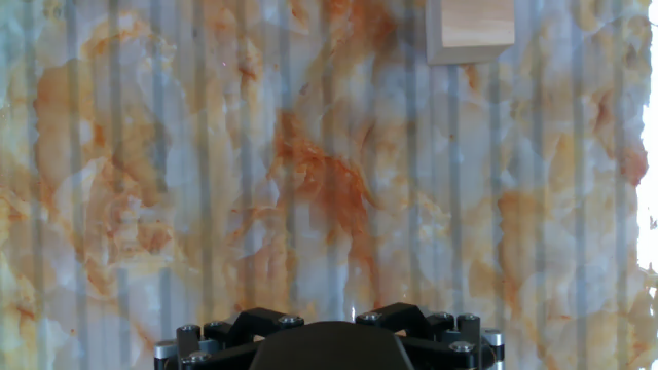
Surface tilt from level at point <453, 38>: 5°
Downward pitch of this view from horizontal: 89°
